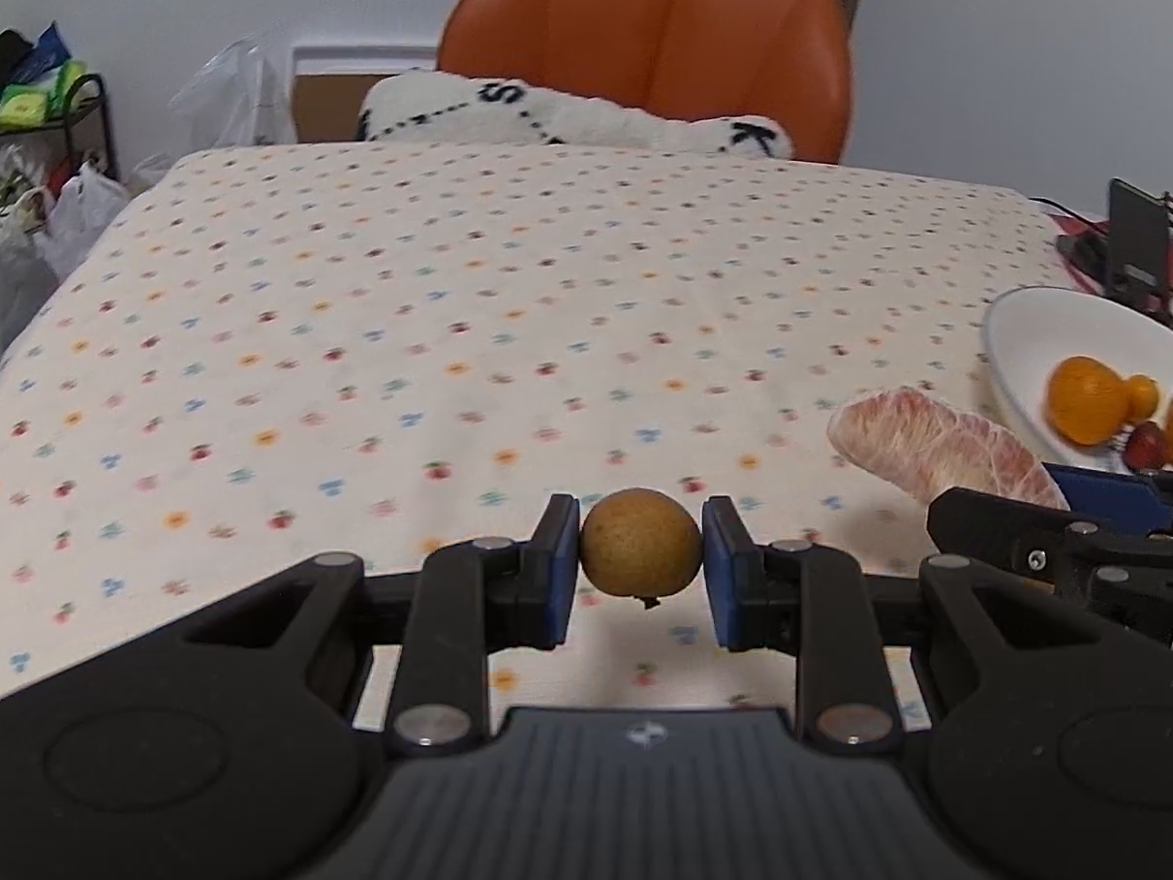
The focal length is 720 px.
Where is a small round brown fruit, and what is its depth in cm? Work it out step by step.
Position in the image: (640, 543)
Opposite edges: (626, 597), (658, 491)
Size in the image = √((658 − 626)² + (597 − 491)²) = 111 px
True size ≈ 2.3 cm
Depth = focal length × true size / size in the image = 720 × 2.3 / 111 = 14.9 cm
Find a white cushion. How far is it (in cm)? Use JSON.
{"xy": [574, 117], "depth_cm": 73.8}
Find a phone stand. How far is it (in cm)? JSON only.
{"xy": [1137, 236], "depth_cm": 45.7}
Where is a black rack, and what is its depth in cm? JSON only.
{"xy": [105, 121], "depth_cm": 133.5}
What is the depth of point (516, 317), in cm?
32.0
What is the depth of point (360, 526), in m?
0.212
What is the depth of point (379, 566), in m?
0.202
